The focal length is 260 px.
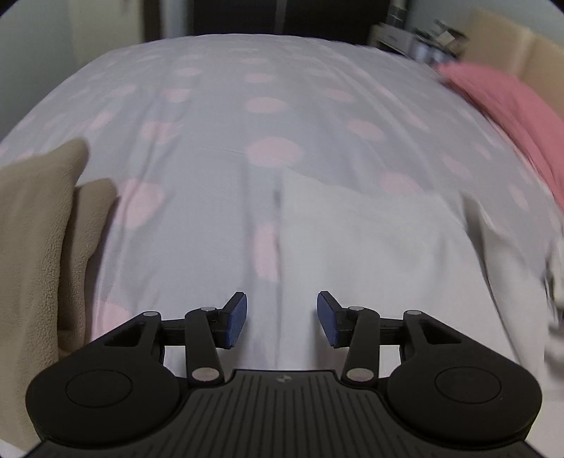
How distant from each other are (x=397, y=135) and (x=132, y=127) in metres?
0.45

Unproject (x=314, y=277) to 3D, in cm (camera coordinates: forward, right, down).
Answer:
(22.3, 2.6, 3.9)

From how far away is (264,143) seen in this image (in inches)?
13.34

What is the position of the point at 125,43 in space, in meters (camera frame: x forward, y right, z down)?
(1.178, -1.078, -1.289)

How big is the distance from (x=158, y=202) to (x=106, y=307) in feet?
0.40

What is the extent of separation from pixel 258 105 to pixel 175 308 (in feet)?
1.18

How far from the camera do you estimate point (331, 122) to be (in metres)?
0.40

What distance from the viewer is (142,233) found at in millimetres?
228

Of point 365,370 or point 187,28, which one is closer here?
point 365,370

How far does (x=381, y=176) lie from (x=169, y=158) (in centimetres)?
27.7

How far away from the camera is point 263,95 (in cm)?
44.0

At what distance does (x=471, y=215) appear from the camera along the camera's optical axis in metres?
0.30

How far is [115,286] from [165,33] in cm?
202.4

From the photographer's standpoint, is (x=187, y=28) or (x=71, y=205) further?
(x=187, y=28)

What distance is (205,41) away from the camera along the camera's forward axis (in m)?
0.74

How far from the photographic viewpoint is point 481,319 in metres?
0.21

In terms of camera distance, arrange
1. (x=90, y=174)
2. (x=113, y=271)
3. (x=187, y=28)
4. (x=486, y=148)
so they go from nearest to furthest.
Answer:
(x=113, y=271), (x=90, y=174), (x=486, y=148), (x=187, y=28)

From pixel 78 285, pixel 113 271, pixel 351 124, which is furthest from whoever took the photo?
pixel 351 124

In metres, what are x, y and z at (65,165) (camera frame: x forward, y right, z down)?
(0.174, -0.204, -0.063)

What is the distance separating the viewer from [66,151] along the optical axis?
186 millimetres

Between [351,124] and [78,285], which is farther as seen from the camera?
[351,124]

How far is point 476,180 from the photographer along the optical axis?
1.241 feet

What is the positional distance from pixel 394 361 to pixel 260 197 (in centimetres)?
20.3
